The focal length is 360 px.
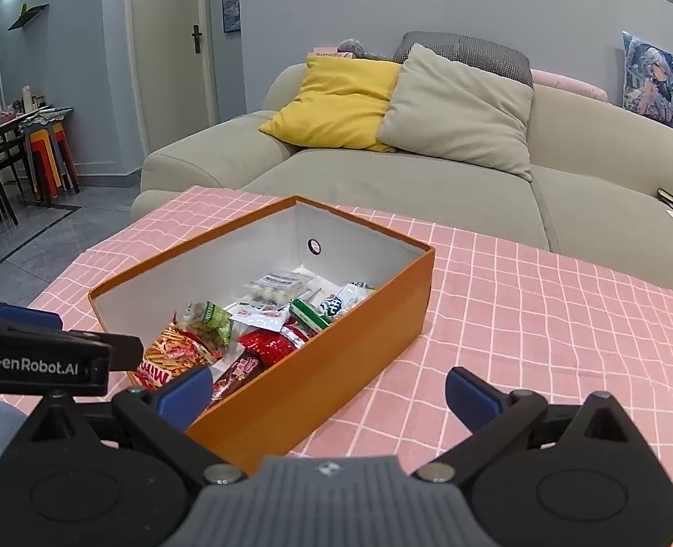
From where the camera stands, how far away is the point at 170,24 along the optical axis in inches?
78.99

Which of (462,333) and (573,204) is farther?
(573,204)

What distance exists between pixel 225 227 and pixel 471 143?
2.482 ft

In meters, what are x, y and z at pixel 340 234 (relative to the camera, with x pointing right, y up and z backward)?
(0.004, 0.048, -0.448)

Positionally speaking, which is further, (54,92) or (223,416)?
(54,92)

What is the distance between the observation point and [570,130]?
983 millimetres

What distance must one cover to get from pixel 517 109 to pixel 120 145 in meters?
2.252

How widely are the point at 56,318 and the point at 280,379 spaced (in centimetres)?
15.8

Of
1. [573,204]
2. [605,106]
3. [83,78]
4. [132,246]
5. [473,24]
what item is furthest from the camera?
[83,78]

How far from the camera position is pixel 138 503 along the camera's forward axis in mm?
43

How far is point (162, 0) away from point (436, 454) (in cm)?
295.1

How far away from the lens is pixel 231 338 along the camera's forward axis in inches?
15.35

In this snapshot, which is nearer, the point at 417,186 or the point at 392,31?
the point at 417,186

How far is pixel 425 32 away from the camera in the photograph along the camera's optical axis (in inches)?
44.71

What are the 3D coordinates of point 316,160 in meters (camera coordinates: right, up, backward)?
(-0.054, 0.308, -0.955)

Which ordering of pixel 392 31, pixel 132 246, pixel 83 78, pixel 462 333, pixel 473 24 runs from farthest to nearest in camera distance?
pixel 83 78, pixel 392 31, pixel 473 24, pixel 132 246, pixel 462 333

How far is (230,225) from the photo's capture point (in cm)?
41.3

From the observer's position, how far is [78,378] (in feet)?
0.335

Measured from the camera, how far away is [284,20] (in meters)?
1.311

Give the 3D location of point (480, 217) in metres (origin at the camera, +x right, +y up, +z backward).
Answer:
(0.286, 0.111, -0.677)

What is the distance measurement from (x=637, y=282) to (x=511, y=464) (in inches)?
26.39

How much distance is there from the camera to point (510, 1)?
38.06 inches

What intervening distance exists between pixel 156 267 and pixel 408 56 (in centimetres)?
106.8
